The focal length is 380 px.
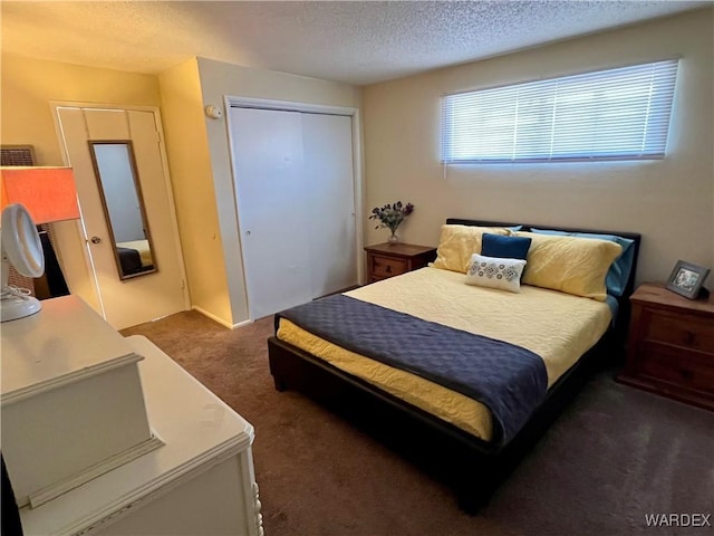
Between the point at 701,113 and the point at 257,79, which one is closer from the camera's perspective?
the point at 701,113

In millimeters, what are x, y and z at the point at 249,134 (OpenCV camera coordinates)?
(-974, -1206, 3434)

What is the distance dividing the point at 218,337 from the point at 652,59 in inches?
153

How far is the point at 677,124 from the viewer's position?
97.5 inches

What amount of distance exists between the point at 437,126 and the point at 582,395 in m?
2.62

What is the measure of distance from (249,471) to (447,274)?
8.11 feet

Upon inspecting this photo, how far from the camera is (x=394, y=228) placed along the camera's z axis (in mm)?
4082

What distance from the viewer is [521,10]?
2225 mm

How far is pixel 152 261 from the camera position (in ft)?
12.3

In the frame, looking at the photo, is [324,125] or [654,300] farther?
[324,125]

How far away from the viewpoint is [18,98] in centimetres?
286

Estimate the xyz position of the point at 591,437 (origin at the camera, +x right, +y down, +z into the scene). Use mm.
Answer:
(1264, 909, 2043)

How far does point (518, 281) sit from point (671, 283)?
934 mm

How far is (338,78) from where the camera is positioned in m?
3.81

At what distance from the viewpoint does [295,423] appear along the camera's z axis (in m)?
2.25

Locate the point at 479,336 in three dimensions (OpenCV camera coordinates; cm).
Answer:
(66, 37, 205)

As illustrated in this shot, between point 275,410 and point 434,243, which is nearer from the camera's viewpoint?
point 275,410

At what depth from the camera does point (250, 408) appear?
2406 mm

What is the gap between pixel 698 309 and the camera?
7.08 ft

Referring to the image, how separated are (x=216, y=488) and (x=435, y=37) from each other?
2.89m

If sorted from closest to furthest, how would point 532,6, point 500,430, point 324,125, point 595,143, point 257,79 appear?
1. point 500,430
2. point 532,6
3. point 595,143
4. point 257,79
5. point 324,125

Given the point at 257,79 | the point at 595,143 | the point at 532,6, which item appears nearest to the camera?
the point at 532,6

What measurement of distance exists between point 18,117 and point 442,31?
319 cm
